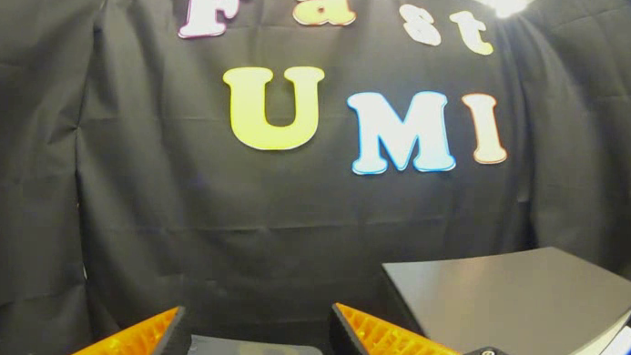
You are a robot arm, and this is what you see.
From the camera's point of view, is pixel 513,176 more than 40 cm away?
Yes.

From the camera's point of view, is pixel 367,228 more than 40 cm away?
Yes.

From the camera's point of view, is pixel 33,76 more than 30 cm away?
Yes.

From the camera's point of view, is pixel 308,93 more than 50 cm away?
Yes.

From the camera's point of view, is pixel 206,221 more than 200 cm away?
No.

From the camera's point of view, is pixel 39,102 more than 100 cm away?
No.

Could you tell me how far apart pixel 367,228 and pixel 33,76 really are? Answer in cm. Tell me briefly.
Just about 119.5 cm.

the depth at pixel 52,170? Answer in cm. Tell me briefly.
Roughly 59.8 cm from the viewpoint.

